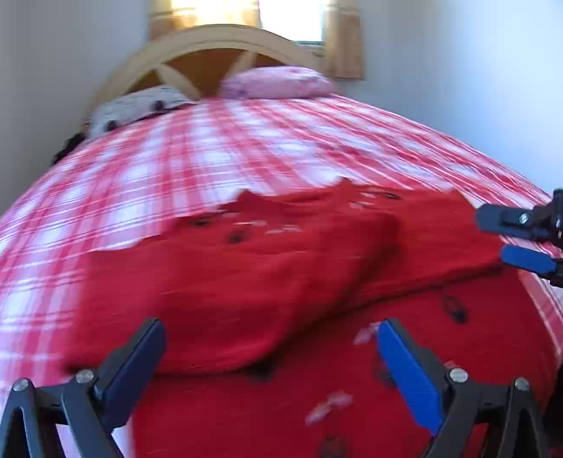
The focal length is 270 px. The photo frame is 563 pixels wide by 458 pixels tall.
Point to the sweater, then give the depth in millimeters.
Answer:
(287, 422), 146 millimeters

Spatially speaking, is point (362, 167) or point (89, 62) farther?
point (89, 62)

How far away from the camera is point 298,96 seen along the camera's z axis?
4.434ft

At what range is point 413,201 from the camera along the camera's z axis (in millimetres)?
364

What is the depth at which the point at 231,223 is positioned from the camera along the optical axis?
339 millimetres

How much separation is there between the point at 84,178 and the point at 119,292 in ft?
1.78

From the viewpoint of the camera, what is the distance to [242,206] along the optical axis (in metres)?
0.36

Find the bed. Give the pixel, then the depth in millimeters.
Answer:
(201, 159), 561 millimeters

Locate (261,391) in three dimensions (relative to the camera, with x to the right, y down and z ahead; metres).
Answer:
(-0.014, 0.116, 0.164)

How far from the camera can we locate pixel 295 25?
1.58 metres

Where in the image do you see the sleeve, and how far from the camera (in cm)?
(243, 283), 21.8 cm

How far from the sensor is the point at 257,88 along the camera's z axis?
1284 millimetres

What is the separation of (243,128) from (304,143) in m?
0.25

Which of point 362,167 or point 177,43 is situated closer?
point 362,167

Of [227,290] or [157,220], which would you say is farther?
[157,220]

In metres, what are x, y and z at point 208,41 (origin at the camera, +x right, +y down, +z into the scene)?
(-0.473, -1.272, 1.412)

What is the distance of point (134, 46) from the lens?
1298 millimetres

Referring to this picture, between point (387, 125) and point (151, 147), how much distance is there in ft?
2.65

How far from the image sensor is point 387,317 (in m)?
0.21

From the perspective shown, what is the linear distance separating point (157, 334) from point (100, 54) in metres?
2.07
